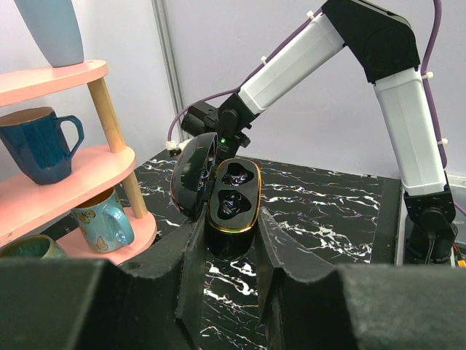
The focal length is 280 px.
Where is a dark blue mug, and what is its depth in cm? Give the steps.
Location: (31, 134)
Edge pixels: (36, 108), (51, 183)
Apparent size = sqrt((51 - 36)^2 + (183 - 108)^2) = 76 px
True size: about 12.2 cm
Distance from the camera = focal length * true size / apparent size = 280 * 12.2 / 76 = 44.9 cm
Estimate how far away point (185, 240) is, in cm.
9.6
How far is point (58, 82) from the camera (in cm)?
37.4
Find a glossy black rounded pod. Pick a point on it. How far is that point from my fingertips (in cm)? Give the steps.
Where the fingertips would meet: at (230, 214), depth: about 14.9 cm
Glossy black rounded pod: at (234, 203), depth: about 13.2 cm
Forward = object depth - fingertip depth = 13.2 - 14.9 = -1.7 cm
Right of the fingertips: about 0.2 cm
Down from the fingertips: about -0.7 cm
Total distance = sqrt(forward^2 + right^2 + down^2) = sqrt((-1.7)^2 + 0.2^2 + (-0.7)^2) = 1.8 cm
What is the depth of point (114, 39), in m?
0.75
